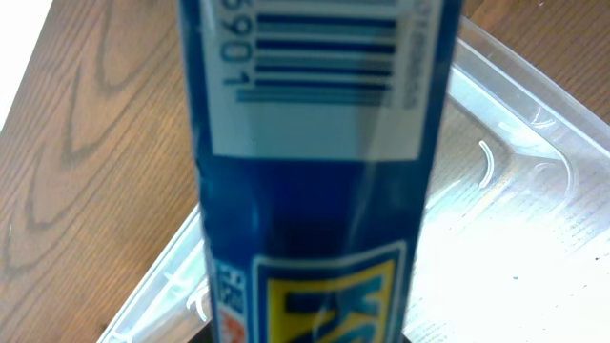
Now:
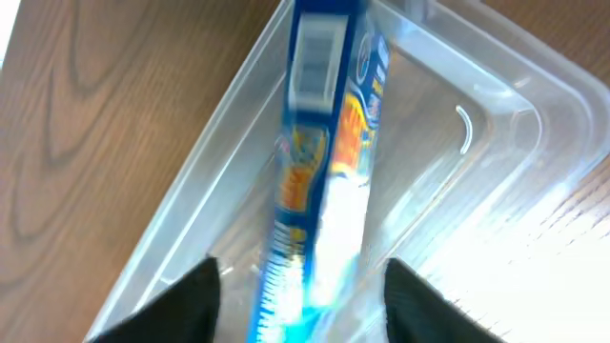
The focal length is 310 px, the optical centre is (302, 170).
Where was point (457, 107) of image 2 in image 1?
[481, 141]
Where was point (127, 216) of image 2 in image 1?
[141, 215]
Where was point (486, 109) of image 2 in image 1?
[510, 147]
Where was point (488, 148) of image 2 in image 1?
[508, 184]
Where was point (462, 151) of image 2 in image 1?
[482, 185]
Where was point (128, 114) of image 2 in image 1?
[151, 116]
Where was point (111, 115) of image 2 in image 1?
[135, 115]
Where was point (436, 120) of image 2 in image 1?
[458, 152]
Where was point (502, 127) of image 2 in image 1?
[524, 166]
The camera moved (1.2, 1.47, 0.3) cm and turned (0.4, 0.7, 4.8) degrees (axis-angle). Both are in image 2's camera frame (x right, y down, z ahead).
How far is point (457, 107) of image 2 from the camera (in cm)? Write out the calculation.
Match in image 1: (481, 141)
Lens distortion: small
With the camera's turn undone = (481, 141) rotated by (-0.4, -0.7, -4.8) degrees = (473, 129)
Disparity in y = 129 − 107 = 22 px
Pixels from centre = 129 − 170 = -41 px
Depth = (focal length × move down − pixels from centre × move ahead) ÷ disparity = (310 × 1.47 − (-41) × 0.3) ÷ 22 = (455.7 − (-12.3)) ÷ 22 = 468 ÷ 22 = 21.3 cm
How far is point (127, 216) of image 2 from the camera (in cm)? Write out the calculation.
Match in image 1: (141, 215)
Lens distortion: small
With the camera's turn undone = (141, 215) rotated by (-0.4, -0.7, -4.8) degrees = (140, 231)
Disparity in y = 231 − 216 = 15 px
Pixels from centre = 231 − 170 = 61 px
Depth = (focal length × move down − pixels from centre × move ahead) ÷ disparity = (310 × 1.47 − 61 × 0.3) ÷ 15 = (455.7 − 18.3) ÷ 15 = 437.4 ÷ 15 = 29.2 cm
